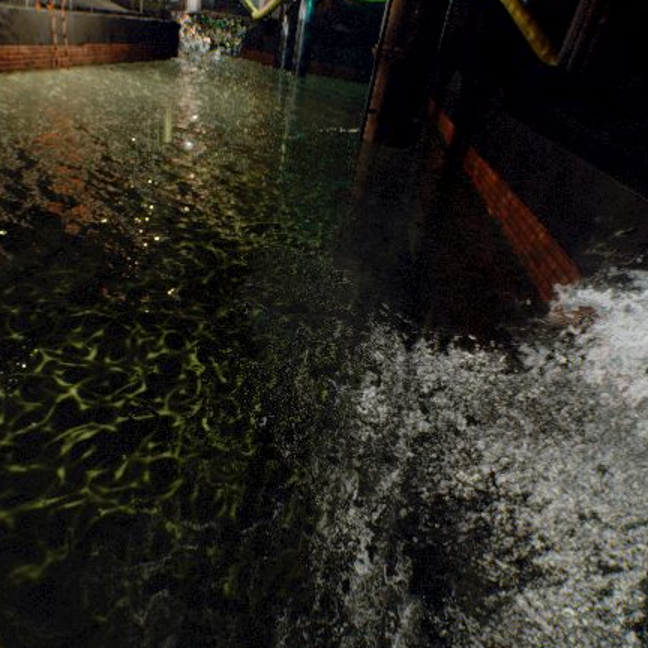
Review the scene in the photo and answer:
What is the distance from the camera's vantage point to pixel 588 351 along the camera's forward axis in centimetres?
374

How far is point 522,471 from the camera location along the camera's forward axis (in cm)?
435

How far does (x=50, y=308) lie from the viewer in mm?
9637

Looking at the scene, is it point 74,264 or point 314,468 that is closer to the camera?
point 314,468

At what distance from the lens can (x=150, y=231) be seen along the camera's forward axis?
13.8 metres

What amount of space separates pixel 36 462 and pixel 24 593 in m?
2.05

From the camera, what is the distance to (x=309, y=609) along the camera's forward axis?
18.0 ft

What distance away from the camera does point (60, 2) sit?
13.2 metres

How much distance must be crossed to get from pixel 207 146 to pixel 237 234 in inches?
405

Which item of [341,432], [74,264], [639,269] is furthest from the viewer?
[74,264]

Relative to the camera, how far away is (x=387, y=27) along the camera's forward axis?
9182 millimetres

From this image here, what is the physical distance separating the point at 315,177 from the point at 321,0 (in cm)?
754

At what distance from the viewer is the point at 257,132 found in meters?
24.3

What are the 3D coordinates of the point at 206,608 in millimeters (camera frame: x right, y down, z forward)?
(-1372, 3286, 5465)

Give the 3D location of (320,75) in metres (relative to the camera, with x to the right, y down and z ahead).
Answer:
(-0.24, -11.72, 22.74)

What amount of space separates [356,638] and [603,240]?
458 centimetres

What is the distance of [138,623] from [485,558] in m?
3.81

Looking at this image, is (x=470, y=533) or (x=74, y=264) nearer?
(x=470, y=533)

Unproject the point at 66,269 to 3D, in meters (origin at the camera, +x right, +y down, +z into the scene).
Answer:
(-6.07, -1.29, 10.96)

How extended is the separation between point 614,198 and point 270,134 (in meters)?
23.0

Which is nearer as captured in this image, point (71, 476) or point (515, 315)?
point (515, 315)

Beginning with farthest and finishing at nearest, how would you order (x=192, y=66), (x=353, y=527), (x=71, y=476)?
(x=192, y=66), (x=71, y=476), (x=353, y=527)

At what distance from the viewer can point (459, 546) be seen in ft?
17.8
